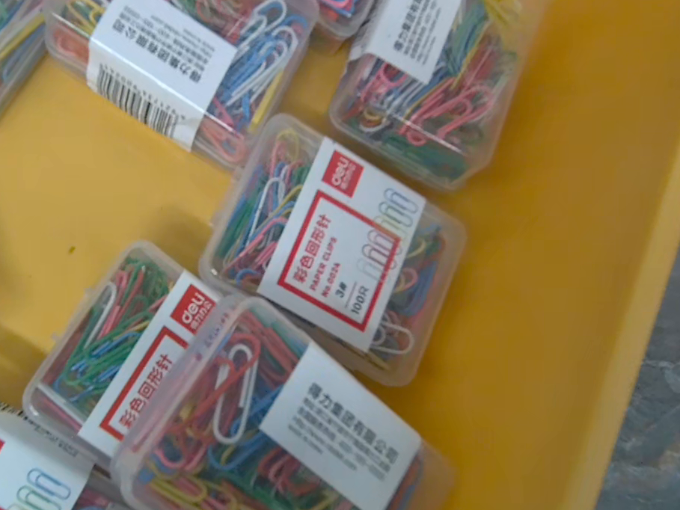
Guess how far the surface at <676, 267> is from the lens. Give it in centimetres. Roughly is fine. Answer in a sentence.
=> From the viewpoint of this photo, the surface at <676, 267> is 23 centimeters away.
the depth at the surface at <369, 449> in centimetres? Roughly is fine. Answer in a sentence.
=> Along the camera's viewing axis, the surface at <369, 449> is 12 centimeters out.
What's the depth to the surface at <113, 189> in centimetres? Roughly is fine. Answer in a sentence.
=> The surface at <113, 189> sits 14 centimeters from the camera.
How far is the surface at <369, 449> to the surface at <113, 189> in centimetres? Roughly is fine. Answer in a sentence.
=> The direct distance between the surface at <369, 449> and the surface at <113, 189> works out to 10 centimeters.
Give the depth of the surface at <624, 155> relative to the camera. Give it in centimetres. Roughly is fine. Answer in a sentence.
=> The depth of the surface at <624, 155> is 15 centimeters.
